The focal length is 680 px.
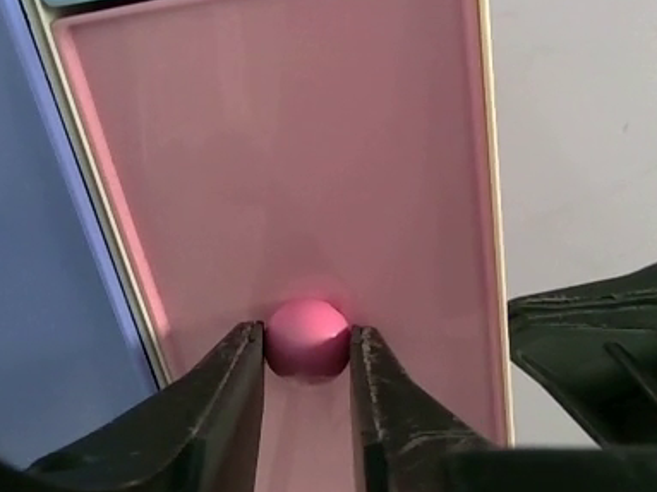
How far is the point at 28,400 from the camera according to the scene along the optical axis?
6.27 inches

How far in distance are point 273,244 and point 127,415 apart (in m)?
0.053

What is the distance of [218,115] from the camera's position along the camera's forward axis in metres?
0.126

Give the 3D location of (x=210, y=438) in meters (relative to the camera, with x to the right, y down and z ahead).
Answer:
(-0.015, 0.025, 0.087)

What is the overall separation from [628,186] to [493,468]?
0.536 m

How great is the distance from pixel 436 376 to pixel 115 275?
73 millimetres

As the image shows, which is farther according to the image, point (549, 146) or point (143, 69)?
point (549, 146)

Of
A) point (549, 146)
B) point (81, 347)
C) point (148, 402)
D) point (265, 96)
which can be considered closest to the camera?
point (148, 402)

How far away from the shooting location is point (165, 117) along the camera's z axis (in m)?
0.128

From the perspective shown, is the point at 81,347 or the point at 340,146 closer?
the point at 340,146

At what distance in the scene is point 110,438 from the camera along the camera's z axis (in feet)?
0.272

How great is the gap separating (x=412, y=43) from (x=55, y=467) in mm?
86

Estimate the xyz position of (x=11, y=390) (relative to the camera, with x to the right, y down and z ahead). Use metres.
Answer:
(-0.075, 0.034, 0.159)

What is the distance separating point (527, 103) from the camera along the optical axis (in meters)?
0.503

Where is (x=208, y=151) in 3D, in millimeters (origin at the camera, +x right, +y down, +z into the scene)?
(-23, -18, 130)

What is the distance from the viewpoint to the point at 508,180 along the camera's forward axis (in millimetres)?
530

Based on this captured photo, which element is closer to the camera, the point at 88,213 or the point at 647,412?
the point at 88,213

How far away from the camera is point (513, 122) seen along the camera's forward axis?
0.510m

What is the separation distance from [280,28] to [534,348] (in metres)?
0.126

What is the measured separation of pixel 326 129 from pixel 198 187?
2.9 centimetres

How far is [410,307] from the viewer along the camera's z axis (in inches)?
5.53

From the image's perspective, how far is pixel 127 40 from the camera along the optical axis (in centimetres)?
12.2

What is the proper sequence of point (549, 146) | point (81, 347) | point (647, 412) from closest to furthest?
point (81, 347) → point (647, 412) → point (549, 146)
